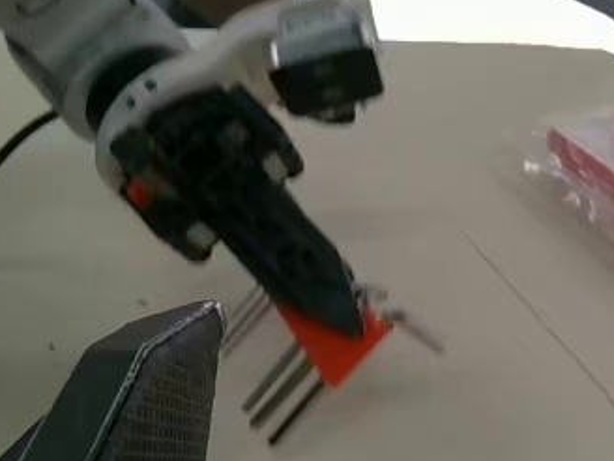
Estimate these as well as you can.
* **the surface at (x=579, y=321) camera range:** 424 mm
* **farthest of the surface at (x=515, y=315) and the surface at (x=332, y=72):** the surface at (x=515, y=315)
* **measured depth of the surface at (x=558, y=267):** 471 mm
* **distance from camera to the surface at (x=324, y=340):** 268 mm
* **depth of the surface at (x=208, y=235):** 286 mm
* **the surface at (x=540, y=379) distance to camera:** 372 mm
